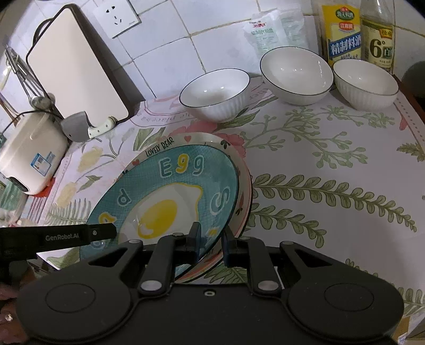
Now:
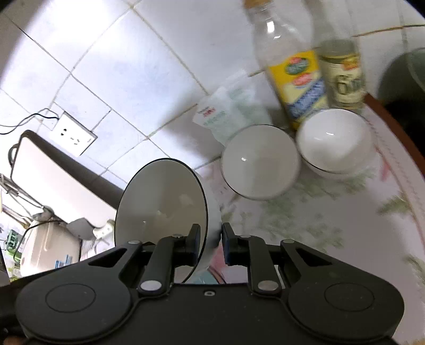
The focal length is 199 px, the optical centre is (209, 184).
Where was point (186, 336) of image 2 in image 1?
on the gripper
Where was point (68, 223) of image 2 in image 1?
[64, 118]
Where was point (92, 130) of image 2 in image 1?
[139, 14]
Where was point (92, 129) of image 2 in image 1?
[140, 13]
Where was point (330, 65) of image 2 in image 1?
[370, 29]
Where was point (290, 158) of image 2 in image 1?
[324, 78]
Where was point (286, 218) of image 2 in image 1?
[311, 126]
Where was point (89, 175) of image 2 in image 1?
[113, 63]
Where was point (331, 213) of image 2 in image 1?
[356, 134]
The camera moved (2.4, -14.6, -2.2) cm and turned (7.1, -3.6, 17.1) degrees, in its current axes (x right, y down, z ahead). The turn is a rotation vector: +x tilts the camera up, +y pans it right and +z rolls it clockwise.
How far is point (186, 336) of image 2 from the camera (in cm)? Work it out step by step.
Same point in image 1: it moves with the camera, so can't triangulate
Estimated depth ≈ 3.8 cm
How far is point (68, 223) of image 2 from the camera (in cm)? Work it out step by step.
Same point in image 1: (64, 118)
Lens distortion: too large to triangulate
Estimated depth ≈ 55.6 cm
